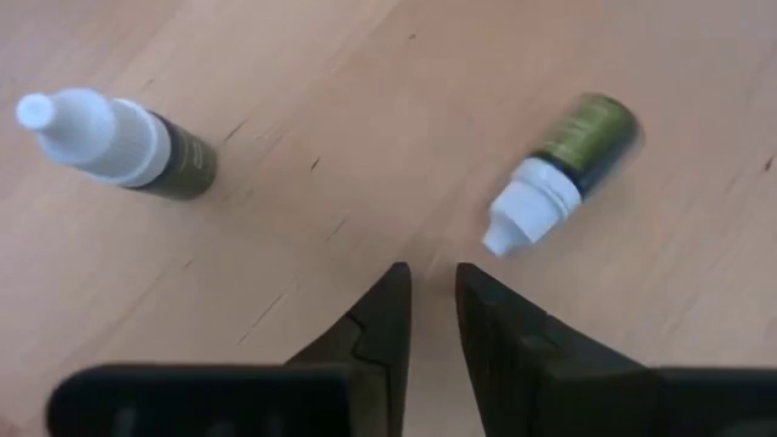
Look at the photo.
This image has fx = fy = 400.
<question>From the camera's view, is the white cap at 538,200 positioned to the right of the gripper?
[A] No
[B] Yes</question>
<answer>[B]</answer>
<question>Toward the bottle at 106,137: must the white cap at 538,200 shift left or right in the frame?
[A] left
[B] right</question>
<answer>[A]</answer>
